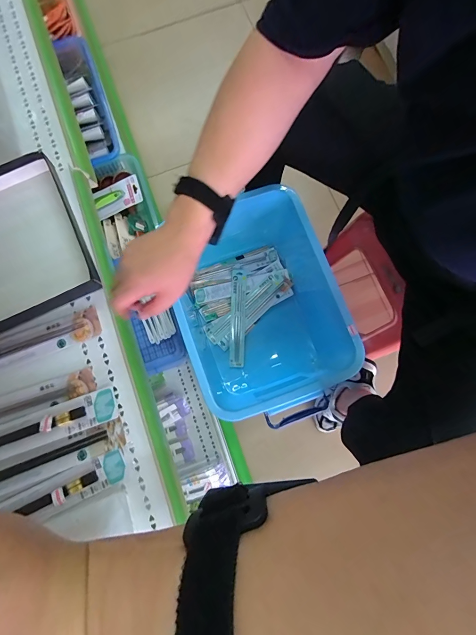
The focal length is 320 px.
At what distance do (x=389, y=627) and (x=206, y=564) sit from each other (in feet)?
0.196

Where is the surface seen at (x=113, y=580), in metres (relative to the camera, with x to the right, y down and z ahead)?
(-0.047, 0.099, 0.119)

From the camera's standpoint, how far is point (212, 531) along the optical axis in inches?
4.78

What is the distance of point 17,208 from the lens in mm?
484

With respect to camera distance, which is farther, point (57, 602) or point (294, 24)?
point (294, 24)

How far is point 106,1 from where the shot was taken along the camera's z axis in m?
1.301

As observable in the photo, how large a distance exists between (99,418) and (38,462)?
98 mm

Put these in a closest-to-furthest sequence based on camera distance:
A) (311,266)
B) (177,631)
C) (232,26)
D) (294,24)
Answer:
(177,631) < (294,24) < (311,266) < (232,26)

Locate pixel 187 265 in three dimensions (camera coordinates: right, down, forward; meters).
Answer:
(-0.061, -0.063, 0.382)

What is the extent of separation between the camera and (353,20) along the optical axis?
0.292 meters

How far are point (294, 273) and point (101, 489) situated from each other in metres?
0.771

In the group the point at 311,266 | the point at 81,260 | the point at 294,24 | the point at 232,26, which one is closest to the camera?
the point at 294,24

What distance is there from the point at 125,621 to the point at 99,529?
0.336 m

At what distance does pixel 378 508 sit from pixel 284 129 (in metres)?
0.396

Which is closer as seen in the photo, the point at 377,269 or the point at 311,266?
the point at 377,269

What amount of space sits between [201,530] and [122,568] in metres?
0.033

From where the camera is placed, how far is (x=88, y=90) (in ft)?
3.003

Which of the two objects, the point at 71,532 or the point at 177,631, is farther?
the point at 71,532

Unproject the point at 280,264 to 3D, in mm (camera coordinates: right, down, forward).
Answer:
(135, -168, 1007)

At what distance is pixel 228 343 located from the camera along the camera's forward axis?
0.972 meters

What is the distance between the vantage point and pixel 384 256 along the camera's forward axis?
0.613 m

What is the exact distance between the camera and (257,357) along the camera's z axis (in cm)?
100.1

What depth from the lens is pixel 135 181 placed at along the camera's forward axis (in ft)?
2.701
